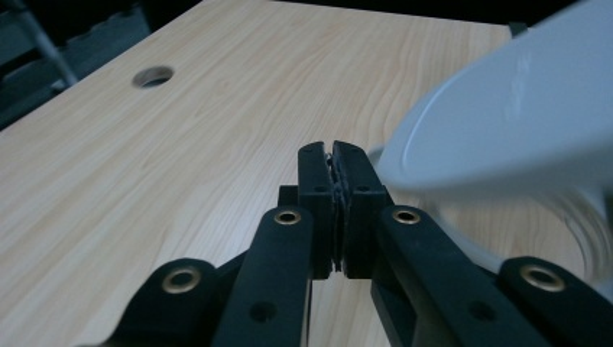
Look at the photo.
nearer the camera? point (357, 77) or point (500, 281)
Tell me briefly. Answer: Point (500, 281) is in front.
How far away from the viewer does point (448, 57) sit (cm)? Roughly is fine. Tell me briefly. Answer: Around 37 cm.
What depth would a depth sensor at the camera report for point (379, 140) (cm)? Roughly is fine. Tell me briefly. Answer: 28 cm from the camera.
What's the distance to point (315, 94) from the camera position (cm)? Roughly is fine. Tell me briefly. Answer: Somewhere near 34 cm.
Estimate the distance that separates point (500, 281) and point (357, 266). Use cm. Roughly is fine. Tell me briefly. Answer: 4 cm or so.
